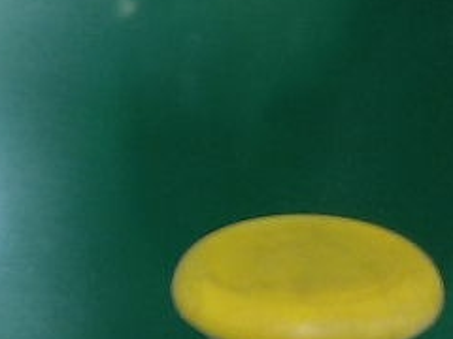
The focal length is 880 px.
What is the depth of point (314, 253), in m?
0.153
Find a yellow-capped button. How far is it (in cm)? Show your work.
Location: (282, 285)
Edge pixels: (172, 287), (442, 287)
Span in pixels = 442 − 172 = 270 px
Real span ≈ 4.6 cm
Distance from the camera = focal length × real span / span in pixels = 880 × 4.6 / 270 = 15.0 cm
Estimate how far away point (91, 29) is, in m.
0.183
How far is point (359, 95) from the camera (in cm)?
19.0
